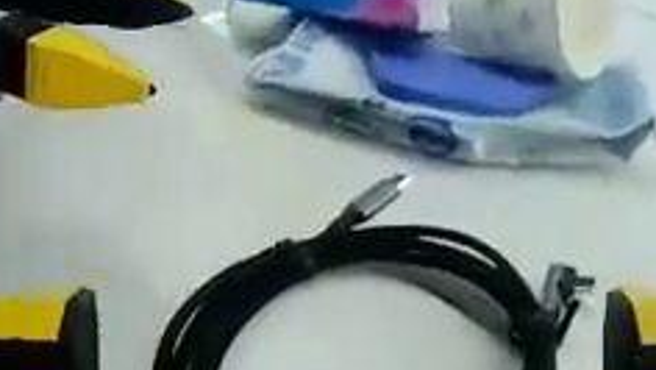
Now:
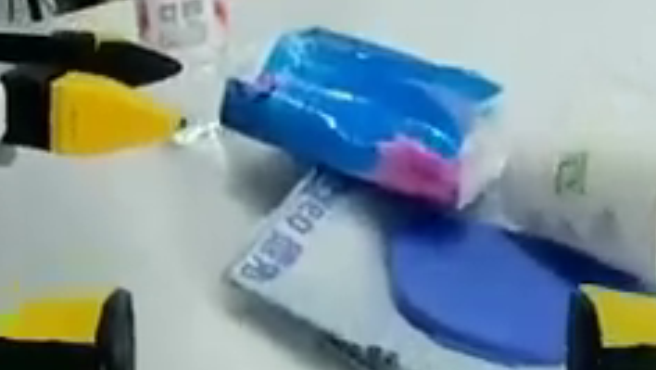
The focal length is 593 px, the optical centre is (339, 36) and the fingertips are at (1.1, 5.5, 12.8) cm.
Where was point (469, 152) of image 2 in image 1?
out of view
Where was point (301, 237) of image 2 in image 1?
[303, 54]
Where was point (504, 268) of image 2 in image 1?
[456, 69]
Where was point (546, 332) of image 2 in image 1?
[489, 96]
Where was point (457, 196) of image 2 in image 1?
[417, 20]
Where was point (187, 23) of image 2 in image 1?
out of view
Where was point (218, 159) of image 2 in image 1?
[223, 35]
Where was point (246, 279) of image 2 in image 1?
[265, 77]
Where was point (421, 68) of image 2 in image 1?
out of view
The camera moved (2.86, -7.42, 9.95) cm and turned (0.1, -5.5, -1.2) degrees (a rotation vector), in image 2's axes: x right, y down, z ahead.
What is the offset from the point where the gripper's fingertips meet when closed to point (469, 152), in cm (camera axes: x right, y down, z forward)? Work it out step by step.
In image 1: out of view, so can't triangulate
Depth ≈ 24.3 cm
Right of the camera ≈ 5.5 cm
Down from the camera ≈ 4.9 cm
Offset = (right, down, depth) - fingertips = (5.5, 4.9, 24.3) - (1.1, 5.5, 12.8) = (4.4, -0.6, 11.5) cm
Between the fingers? no
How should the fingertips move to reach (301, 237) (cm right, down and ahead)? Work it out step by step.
In image 1: (303, 54)
Lens distortion: small
With the camera's turn undone = (303, 54) rotated by (-0.1, 5.5, 1.2) degrees = (360, 55)
Parallax in y = 55 - 237 = -182 px
Pixels from centre = 55 - 36 = 19 px
Depth = (focal length · move down - pixels from centre · move ahead) / parallax = (593 · (-7.42) - 19 · 9.95) / (-182) = (-4400.06 - 189.05) / (-182) = -4589.11 / (-182) = 25.2 cm
Right of the camera ≈ -1.7 cm
Down from the camera ≈ 8.9 cm
Offset = (right, down, depth) - fingertips = (-1.7, 8.9, 25.2) - (1.1, 5.5, 12.8) = (-2.8, 3.4, 12.4) cm
Between the fingers? no
